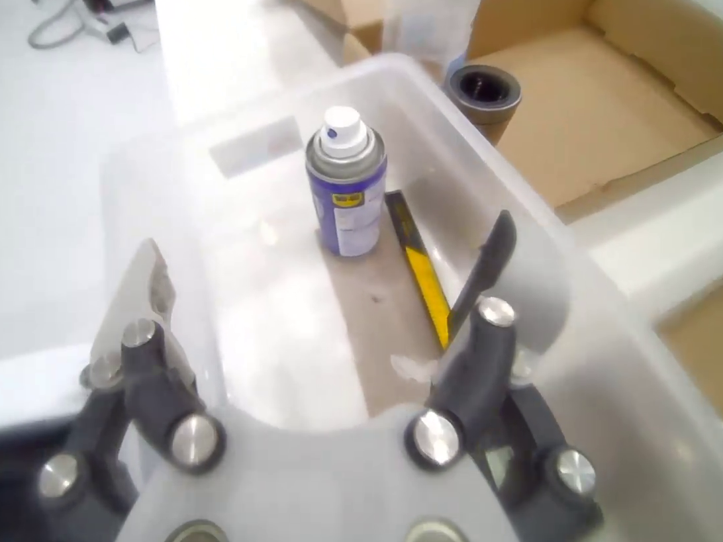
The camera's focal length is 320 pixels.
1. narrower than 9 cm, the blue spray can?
yes
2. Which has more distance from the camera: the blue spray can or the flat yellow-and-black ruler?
the flat yellow-and-black ruler
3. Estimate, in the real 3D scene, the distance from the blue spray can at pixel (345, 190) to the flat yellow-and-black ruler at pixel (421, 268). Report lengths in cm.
9.4 cm
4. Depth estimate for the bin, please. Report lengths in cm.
14.0 cm
